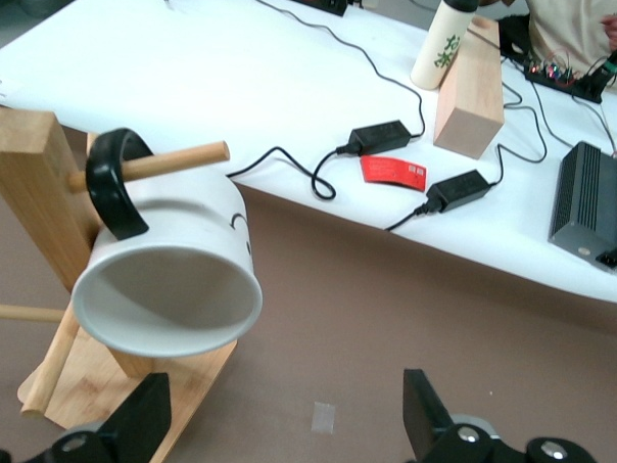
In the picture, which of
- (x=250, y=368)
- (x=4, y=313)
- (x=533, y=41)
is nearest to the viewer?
(x=4, y=313)

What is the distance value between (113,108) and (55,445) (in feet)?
2.164

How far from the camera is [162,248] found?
183 millimetres

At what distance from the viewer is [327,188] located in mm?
638

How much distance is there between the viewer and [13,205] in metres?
0.181

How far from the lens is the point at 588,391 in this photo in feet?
1.670

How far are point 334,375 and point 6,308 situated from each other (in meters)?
0.324

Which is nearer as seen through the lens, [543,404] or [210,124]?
[543,404]

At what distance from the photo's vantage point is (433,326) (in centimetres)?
52.1

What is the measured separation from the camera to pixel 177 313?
10.05 inches

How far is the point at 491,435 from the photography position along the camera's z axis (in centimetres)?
10.5

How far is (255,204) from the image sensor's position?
0.579 metres

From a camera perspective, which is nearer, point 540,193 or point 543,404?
point 543,404

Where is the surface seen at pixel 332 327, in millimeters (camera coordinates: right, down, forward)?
(30, 120, 494)

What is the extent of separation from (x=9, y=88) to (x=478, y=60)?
0.844 meters

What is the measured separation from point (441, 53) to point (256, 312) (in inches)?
29.78

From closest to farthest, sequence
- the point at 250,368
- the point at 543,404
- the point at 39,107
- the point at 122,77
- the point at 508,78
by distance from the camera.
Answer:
the point at 250,368 < the point at 543,404 < the point at 39,107 < the point at 122,77 < the point at 508,78

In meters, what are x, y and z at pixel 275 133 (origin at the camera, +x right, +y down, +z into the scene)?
(-0.058, -0.171, 0.689)

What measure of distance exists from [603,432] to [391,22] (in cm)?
95.1

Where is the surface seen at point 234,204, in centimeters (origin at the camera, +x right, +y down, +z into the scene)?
(-4.5, -1.6, 24.1)

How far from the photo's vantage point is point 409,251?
1.911 ft

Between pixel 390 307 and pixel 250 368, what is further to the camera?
pixel 390 307

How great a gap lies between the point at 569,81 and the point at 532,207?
0.491m
